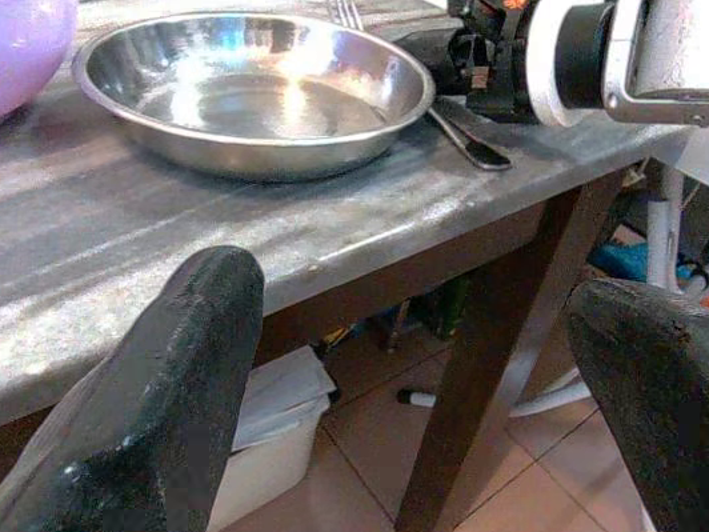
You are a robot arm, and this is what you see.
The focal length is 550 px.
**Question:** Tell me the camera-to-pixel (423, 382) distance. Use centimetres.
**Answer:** 104.0 centimeters

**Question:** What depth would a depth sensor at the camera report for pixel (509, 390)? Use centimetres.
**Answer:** 54.6 centimeters

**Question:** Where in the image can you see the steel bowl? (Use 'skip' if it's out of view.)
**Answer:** (253, 88)

